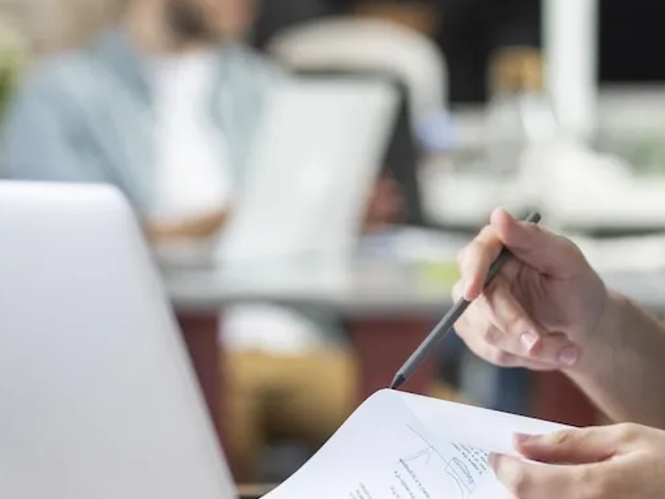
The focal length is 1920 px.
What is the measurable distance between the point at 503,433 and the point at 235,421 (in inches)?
109

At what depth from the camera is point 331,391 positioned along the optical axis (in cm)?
369

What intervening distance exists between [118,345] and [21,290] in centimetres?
6

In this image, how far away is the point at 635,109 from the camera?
5.26 m

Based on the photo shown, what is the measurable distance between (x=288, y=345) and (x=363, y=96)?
686mm

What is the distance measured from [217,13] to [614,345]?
10.2 feet

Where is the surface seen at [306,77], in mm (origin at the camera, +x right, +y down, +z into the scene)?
(-54, -355, 3982)

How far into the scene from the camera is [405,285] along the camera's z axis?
3.22 metres

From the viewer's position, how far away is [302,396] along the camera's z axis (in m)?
3.72

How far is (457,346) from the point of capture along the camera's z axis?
368 centimetres

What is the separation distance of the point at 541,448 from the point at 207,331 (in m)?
2.58

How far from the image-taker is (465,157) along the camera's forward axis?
4607mm

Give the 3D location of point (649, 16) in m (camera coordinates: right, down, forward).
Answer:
(0.88, -0.65, 5.25)

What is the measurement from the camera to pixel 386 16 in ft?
16.2

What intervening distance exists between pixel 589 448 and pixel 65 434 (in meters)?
0.24

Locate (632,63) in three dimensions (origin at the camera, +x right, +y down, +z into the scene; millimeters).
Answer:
(835, -518, 5288)

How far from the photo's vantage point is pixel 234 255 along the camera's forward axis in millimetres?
3490

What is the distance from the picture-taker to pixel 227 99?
14.3 feet
